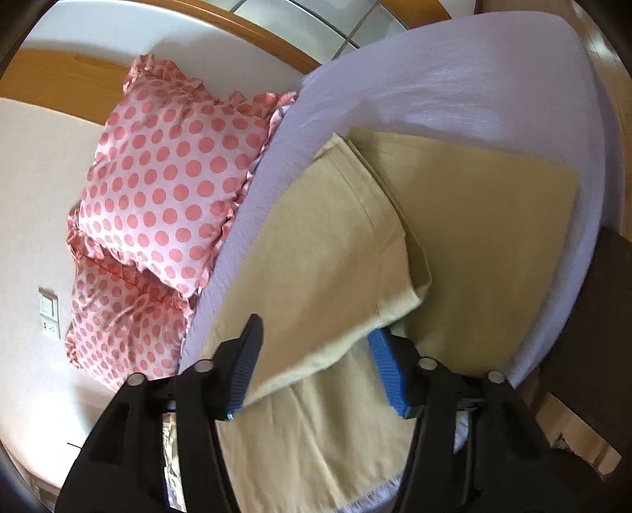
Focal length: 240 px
- Identify whichever of point (458, 191) and point (277, 160) lies farther from the camera. Tell me briefly.
- It's point (277, 160).
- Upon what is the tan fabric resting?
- A lilac-covered bed
- Say which is more distant from the camera: the lilac sheet at (454, 87) or point (170, 243). Tell me briefly.
- Point (170, 243) is further away.
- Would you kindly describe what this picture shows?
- Two black grippers, with blue visible on their tips, are positioned at a tan cloth on a lilac-covered bed, beside two pink polka-dot pillows with ruffled edges.
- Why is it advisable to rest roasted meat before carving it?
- Resting allows the juices to redistribute, so that less liquid is lost when the meat is cut.
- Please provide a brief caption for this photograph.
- Robotic grippers handling cloth on a bed
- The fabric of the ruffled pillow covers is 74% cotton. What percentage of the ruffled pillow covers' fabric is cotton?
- 74%
